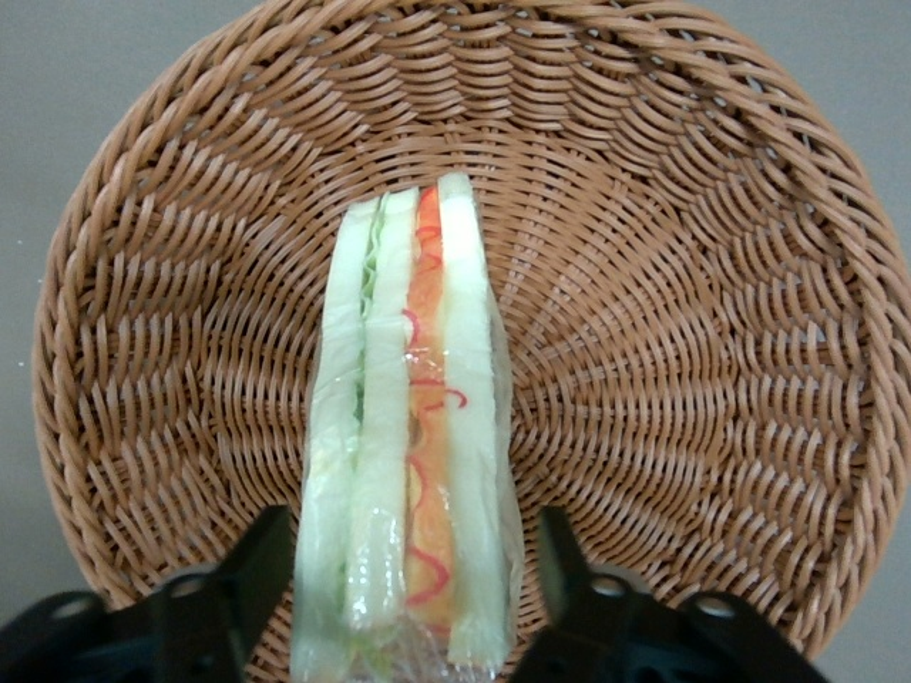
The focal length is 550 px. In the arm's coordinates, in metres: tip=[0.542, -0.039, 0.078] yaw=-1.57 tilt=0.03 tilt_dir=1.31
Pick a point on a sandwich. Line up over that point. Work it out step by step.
Sandwich: pixel (412, 427)
Going straight down, the gripper lands at: (418, 525)
Error right in the picture ~ 0.001 m
Error up in the picture ~ 0.036 m
Picture right, in the arm's axes = (cos(yaw), sin(yaw)) = (cos(-1.57), sin(-1.57)) = (0.001, -1.000)
Picture up, in the arm's axes = (-sin(yaw), cos(yaw)) = (1.000, 0.001)
Move = error right * picture right + error up * picture up = 0.001 * (0.001, -1.000) + 0.036 * (1.000, 0.001) = (0.036, -0.001) m
New position = tip + move = (0.542, -0.039) + (0.036, -0.001) = (0.578, -0.040) m
Distance to move = sqrt(0.036**2 + (-0.001)**2) = 0.036 m
Lined up before the move (within 0.02 m)? 0.036 >= 0.02, so no
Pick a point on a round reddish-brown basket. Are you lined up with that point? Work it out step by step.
Round reddish-brown basket: pixel (683, 283)
Going straight down, the gripper lands at: (418, 525)
Error right in the picture ~ 0.097 m
Error up in the picture ~ 0.067 m
Picture right, in the arm's axes = (cos(yaw), sin(yaw)) = (cos(-1.57), sin(-1.57)) = (0.001, -1.000)
Picture up, in the arm's axes = (-sin(yaw), cos(yaw)) = (1.000, 0.001)
Move = error right * picture right + error up * picture up = 0.097 * (0.001, -1.000) + 0.067 * (1.000, 0.001) = (0.067, -0.097) m
New position = tip + move = (0.542, -0.039) + (0.067, -0.097) = (0.609, -0.136) m
Distance to move = sqrt(0.067**2 + (-0.097)**2) = 0.118 m
Lined up (within 0.02 m)? 0.118 >= 0.02, so no
